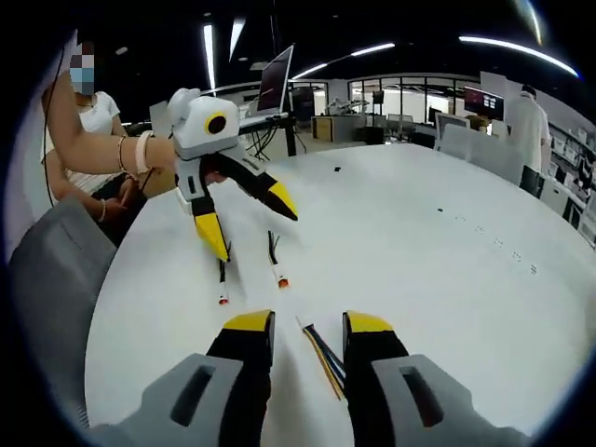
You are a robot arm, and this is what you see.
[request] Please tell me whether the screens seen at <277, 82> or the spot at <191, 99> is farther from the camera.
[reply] the screens seen at <277, 82>
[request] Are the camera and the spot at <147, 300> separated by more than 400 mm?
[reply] no
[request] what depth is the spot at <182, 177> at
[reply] 188 mm
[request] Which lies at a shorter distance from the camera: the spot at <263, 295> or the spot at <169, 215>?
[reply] the spot at <263, 295>
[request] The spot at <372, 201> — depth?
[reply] 330 mm
